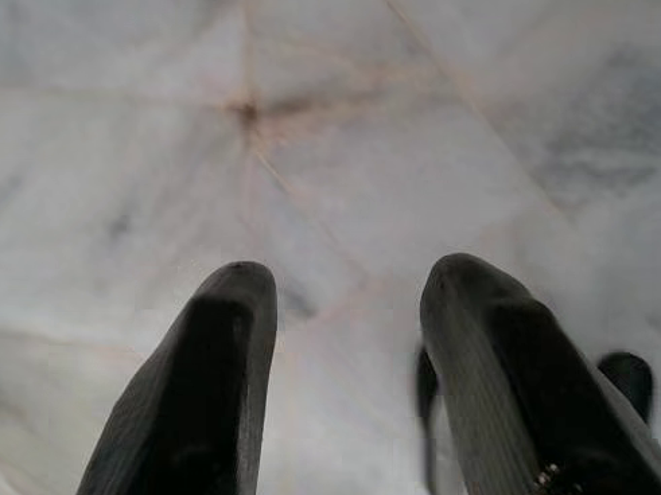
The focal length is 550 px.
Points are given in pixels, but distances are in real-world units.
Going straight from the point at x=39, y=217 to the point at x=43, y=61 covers 24.0 centimeters.
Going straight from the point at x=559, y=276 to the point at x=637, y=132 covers 19.2 centimeters.
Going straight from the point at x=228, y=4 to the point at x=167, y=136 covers 19.2 centimeters.
